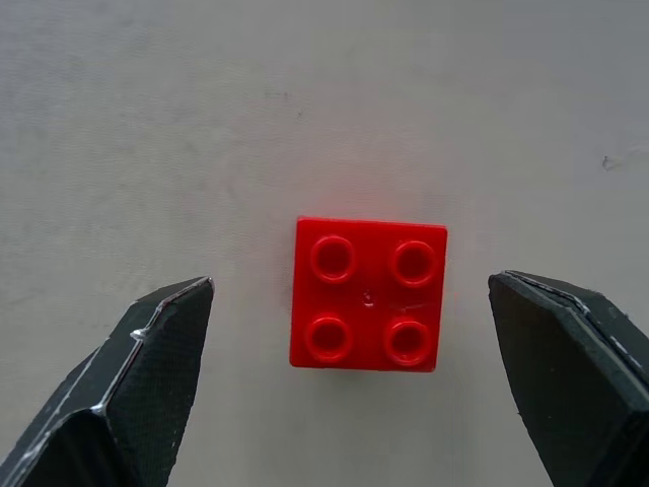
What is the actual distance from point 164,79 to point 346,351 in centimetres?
9.6

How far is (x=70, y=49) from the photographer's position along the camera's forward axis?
0.120 m

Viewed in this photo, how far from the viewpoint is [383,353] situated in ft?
0.327

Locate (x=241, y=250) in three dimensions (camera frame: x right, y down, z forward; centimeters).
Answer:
(-2.4, 0.1, 12.5)

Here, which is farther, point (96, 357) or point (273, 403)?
point (273, 403)

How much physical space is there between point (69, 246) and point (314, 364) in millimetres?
87

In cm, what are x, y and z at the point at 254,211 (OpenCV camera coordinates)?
(-2.0, -1.1, 12.4)

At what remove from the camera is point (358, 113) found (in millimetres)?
122

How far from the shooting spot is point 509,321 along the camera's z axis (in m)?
0.089

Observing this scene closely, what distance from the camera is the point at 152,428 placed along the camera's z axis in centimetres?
6.8

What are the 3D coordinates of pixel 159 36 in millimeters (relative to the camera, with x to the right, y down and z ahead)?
(-49, -64, 120)

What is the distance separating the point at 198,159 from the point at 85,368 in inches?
2.99

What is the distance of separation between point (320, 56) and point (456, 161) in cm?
5.3

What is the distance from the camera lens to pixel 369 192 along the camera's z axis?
12.3 cm

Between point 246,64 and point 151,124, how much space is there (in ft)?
0.113

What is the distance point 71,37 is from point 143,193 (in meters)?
0.051

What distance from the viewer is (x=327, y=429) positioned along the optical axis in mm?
123

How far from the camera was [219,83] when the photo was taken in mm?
121

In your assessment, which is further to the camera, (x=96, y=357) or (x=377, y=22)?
(x=377, y=22)

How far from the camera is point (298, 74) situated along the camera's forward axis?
12.1 cm
